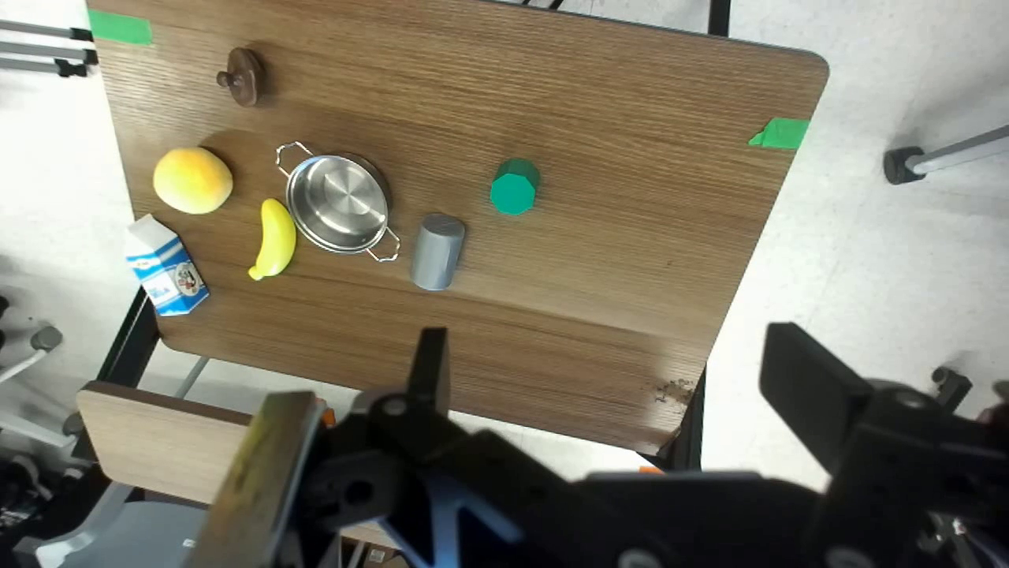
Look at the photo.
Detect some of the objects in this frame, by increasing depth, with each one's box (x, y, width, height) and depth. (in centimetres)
- green octagonal block: [490, 159, 50, 56], 48.6 cm
- brown wooden knob: [216, 48, 49, 58], 49.5 cm
- gray cylinder: [411, 214, 54, 77], 52.0 cm
- yellow orange fruit: [153, 148, 80, 67], 54.4 cm
- silver metal pot: [276, 141, 124, 122], 56.5 cm
- yellow banana: [248, 199, 48, 82], 58.1 cm
- blue white milk carton: [125, 215, 84, 101], 60.0 cm
- gray cylinder: [30, 326, 33, 26], 186.2 cm

